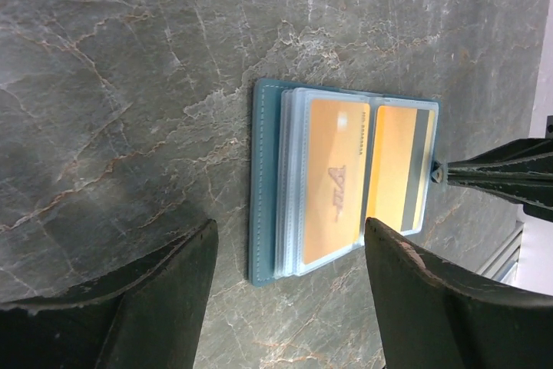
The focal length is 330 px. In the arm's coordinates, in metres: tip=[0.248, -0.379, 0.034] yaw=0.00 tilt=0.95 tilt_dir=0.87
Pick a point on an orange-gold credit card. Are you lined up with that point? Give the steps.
Orange-gold credit card: pixel (336, 161)
Spot straight below the gripper: (261, 217)
Gap right in the picture ≈ 0.044 m
Gap up in the picture ≈ 0.025 m
Picture right, in the arm's axes = (cos(yaw), sin(yaw)) = (cos(0.00), sin(0.00)) = (1.000, 0.000)
Picture up, in the arm's axes = (-sin(yaw), cos(yaw)) = (0.000, 1.000)
Move = gap right × picture right + gap up × picture up = 0.044 × (1.000, 0.000) + 0.025 × (0.000, 1.000) = (0.044, 0.025) m
Goal = tip + move = (0.248, -0.379) + (0.044, 0.025) = (0.292, -0.354) m
Length of the move = √(0.044² + 0.025²) = 0.051 m
Lined up (within 0.02 m)? 0.051 ≥ 0.02, so no
